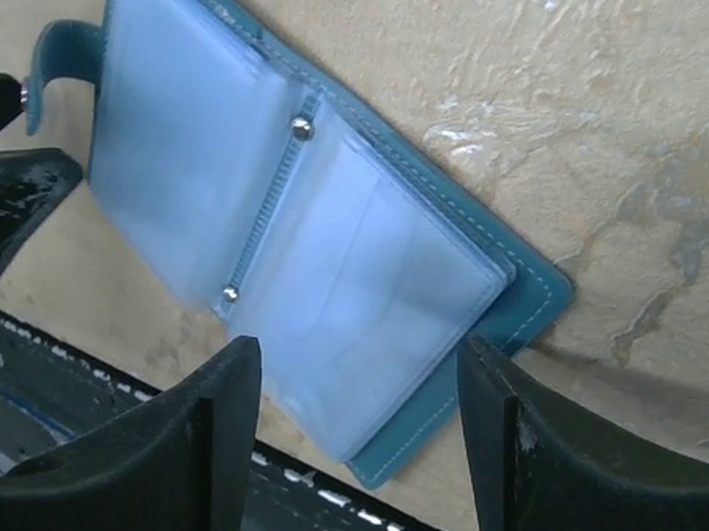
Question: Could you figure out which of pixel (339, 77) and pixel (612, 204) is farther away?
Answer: pixel (339, 77)

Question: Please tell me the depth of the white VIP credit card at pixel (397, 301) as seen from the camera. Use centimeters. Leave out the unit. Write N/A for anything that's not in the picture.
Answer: N/A

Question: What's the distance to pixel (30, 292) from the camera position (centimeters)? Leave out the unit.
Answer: 32.5

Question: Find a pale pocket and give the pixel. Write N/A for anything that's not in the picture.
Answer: (377, 298)

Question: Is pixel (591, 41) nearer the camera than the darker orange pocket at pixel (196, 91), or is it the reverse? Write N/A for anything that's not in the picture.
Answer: N/A

